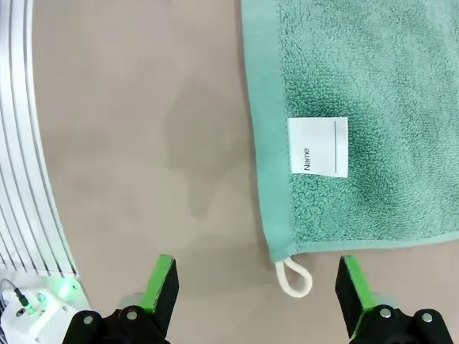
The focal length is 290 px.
which way does the mint green towel at (403, 64) need to move to get to the white label at (320, 138)? left or right?

left

With the mint green towel at (403, 64) as the fixed target, is the white label at (320, 138) moved down or up in the image?

up

Is the white label at (320, 138) skinnier than 0.07 metres?

yes

